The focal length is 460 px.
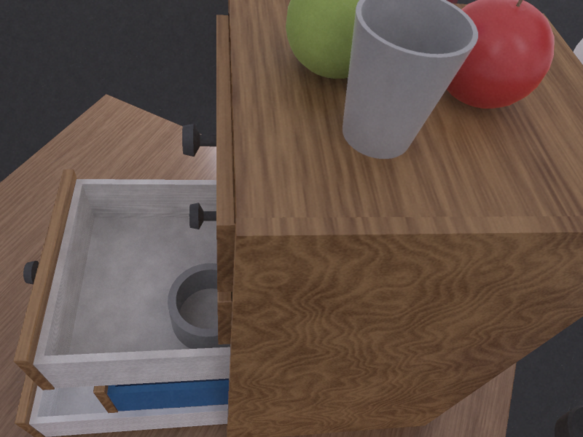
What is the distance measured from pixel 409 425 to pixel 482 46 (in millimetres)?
621

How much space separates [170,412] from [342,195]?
483 mm

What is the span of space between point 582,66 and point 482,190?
0.214 meters

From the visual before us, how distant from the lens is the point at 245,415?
594 mm

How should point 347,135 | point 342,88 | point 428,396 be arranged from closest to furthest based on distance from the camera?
point 347,135 < point 342,88 < point 428,396

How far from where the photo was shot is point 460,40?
0.278 meters

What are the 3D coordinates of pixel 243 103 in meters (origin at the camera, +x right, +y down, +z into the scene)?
(-0.035, -0.084, 0.339)

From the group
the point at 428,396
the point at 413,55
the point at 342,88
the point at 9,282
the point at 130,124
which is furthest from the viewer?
the point at 130,124

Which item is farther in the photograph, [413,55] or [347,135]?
[347,135]

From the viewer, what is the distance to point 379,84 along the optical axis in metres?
0.269

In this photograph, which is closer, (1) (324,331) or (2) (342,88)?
(2) (342,88)

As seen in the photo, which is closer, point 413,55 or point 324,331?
point 413,55

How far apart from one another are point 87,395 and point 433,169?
2.084 ft

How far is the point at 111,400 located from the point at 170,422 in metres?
0.137

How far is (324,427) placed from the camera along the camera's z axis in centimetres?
69.6

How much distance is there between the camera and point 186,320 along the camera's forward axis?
1.867 ft

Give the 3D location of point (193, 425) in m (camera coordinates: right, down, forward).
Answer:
(-0.147, 0.311, 0.697)

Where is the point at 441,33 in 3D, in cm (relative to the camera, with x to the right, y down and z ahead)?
(9.4, -11.6, 29.2)

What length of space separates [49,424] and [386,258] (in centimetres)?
55.4

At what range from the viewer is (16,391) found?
0.710m

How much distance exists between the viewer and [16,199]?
919 millimetres

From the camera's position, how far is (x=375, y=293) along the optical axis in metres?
0.345

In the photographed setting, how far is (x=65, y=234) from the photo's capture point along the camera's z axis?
0.538 meters
